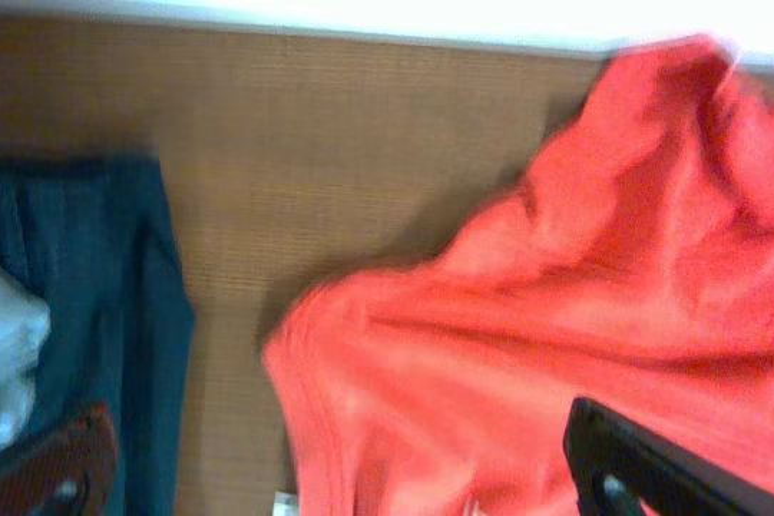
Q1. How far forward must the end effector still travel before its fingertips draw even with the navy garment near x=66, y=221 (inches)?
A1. roughly 4.1 inches

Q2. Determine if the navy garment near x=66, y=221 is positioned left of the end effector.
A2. yes

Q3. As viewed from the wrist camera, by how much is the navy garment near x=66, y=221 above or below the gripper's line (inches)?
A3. up 0.1 inches

